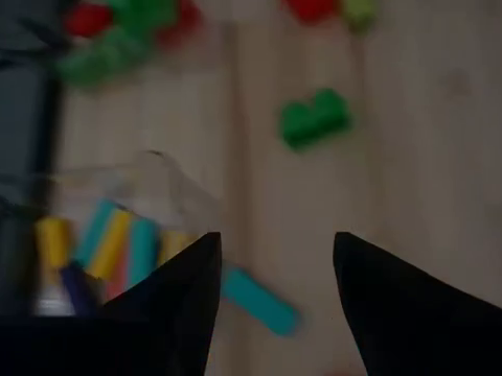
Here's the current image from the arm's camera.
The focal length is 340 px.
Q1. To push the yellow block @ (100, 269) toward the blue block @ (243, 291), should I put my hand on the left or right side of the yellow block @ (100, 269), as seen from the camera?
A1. left

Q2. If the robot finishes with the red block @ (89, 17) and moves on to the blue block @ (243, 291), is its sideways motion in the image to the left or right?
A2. right

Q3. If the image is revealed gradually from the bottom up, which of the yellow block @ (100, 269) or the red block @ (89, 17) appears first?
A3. the yellow block

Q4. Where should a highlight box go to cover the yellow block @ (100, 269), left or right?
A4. left

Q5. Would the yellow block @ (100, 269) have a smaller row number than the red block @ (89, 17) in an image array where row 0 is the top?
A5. no

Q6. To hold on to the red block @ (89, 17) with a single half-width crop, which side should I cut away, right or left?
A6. right

